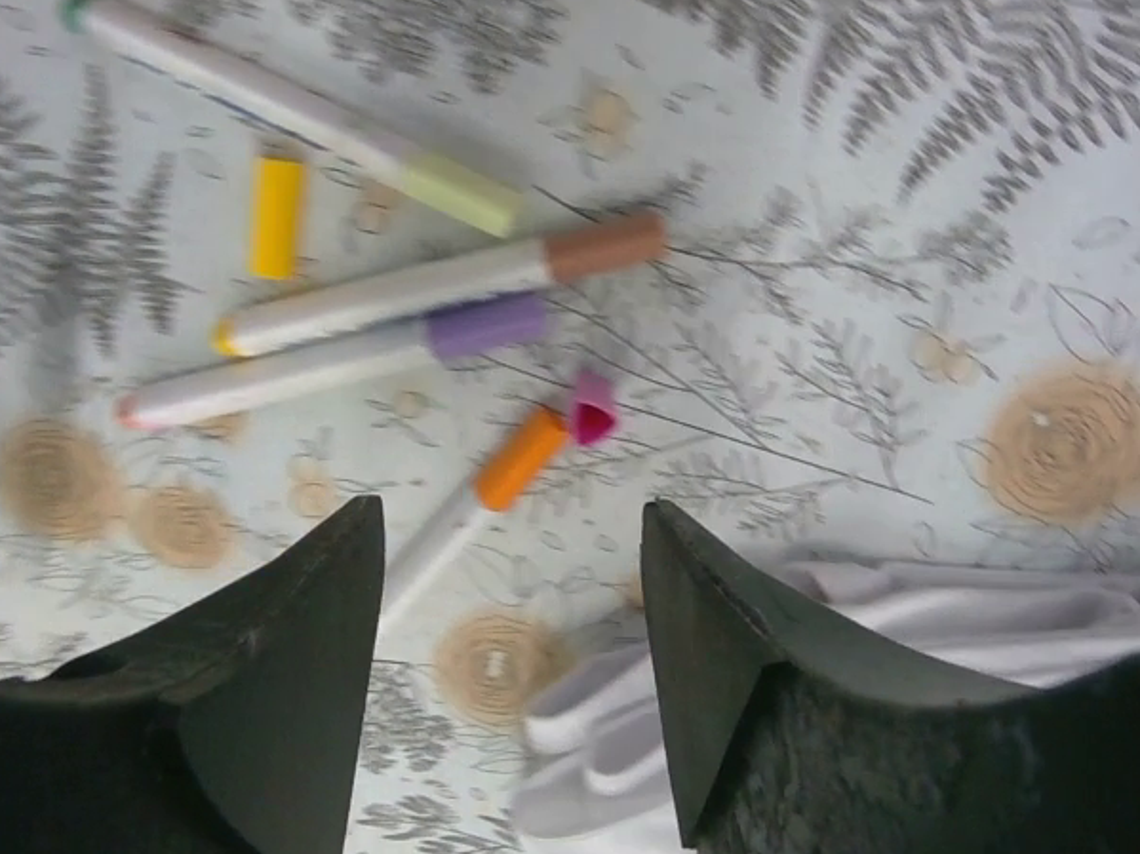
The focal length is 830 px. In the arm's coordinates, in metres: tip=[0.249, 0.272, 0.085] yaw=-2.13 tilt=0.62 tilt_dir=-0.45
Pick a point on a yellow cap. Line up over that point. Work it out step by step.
Yellow cap: at (280, 172)
Where the gripper would land: (538, 404)
Gap right in the image ≈ -0.066 m
Gap up in the image ≈ 0.062 m
Image right, in the arm's axes = (cos(yaw), sin(yaw)) = (cos(-2.13), sin(-2.13)) = (-0.531, -0.848)
Image up, in the arm's axes = (-sin(yaw), cos(yaw)) = (0.848, -0.531)
Move = gap right * image right + gap up * image up = -0.066 * (-0.531, -0.848) + 0.062 * (0.848, -0.531) = (0.088, 0.023) m
Goal = tip + move = (0.249, 0.272) + (0.088, 0.023) = (0.337, 0.295) m
Distance to move = sqrt(0.088^2 + 0.023^2) = 0.091 m
Lined up before moving (within 0.02 m)? 0.091 >= 0.02, so no
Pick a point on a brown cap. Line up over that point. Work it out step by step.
Brown cap: at (589, 252)
Where the gripper would land: (538, 404)
Gap right in the image ≈ 0.013 m
Gap up in the image ≈ 0.042 m
Image right, in the arm's axes = (cos(yaw), sin(yaw)) = (cos(-2.13), sin(-2.13)) = (-0.531, -0.848)
Image up, in the arm's axes = (-sin(yaw), cos(yaw)) = (0.848, -0.531)
Move = gap right * image right + gap up * image up = 0.013 * (-0.531, -0.848) + 0.042 * (0.848, -0.531) = (0.029, -0.033) m
Goal = tip + move = (0.249, 0.272) + (0.029, -0.033) = (0.278, 0.239) m
Distance to move = sqrt(0.029^2 + (-0.033)^2) = 0.044 m
Lined up before moving (within 0.02 m)? 0.044 >= 0.02, so no
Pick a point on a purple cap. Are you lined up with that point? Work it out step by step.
Purple cap: at (476, 328)
Where the gripper would land: (538, 404)
Gap right in the image ≈ -0.016 m
Gap up in the image ≈ 0.022 m
Image right, in the arm's axes = (cos(yaw), sin(yaw)) = (cos(-2.13), sin(-2.13)) = (-0.531, -0.848)
Image up, in the arm's axes = (-sin(yaw), cos(yaw)) = (0.848, -0.531)
Move = gap right * image right + gap up * image up = -0.016 * (-0.531, -0.848) + 0.022 * (0.848, -0.531) = (0.027, 0.002) m
Goal = tip + move = (0.249, 0.272) + (0.027, 0.002) = (0.276, 0.274) m
Distance to move = sqrt(0.027^2 + 0.002^2) = 0.027 m
Lined up (within 0.02 m)? 0.027 >= 0.02, so no
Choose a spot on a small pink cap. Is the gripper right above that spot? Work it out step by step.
Small pink cap: at (594, 417)
Where the gripper would land: (538, 404)
Gap right in the image ≈ 0.015 m
Gap up in the image ≈ 0.002 m
Image right, in the arm's axes = (cos(yaw), sin(yaw)) = (cos(-2.13), sin(-2.13)) = (-0.531, -0.848)
Image up, in the arm's axes = (-sin(yaw), cos(yaw)) = (0.848, -0.531)
Move = gap right * image right + gap up * image up = 0.015 * (-0.531, -0.848) + 0.002 * (0.848, -0.531) = (-0.006, -0.014) m
Goal = tip + move = (0.249, 0.272) + (-0.006, -0.014) = (0.243, 0.258) m
Distance to move = sqrt((-0.006)^2 + (-0.014)^2) = 0.015 m
Lined up (within 0.02 m)? 0.015 < 0.02, so yes
